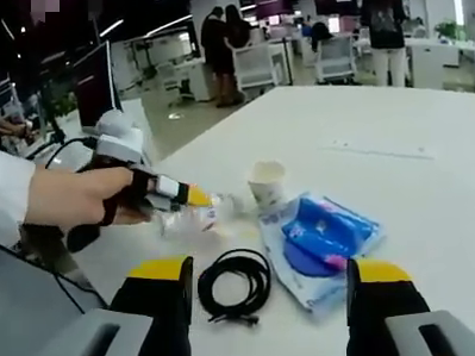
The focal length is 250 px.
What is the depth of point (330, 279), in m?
0.300
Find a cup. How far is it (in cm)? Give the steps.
Pixel: (267, 178)
Endpoints: (266, 161), (266, 208)
Size in pixels = 208 - 161 = 47 px
Actual size ~ 8.7 cm
Distance from the camera = focal length * actual size / size in pixels = 250 * 8.7 / 47 = 46.3 cm
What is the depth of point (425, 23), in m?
4.136
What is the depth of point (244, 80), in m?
3.083
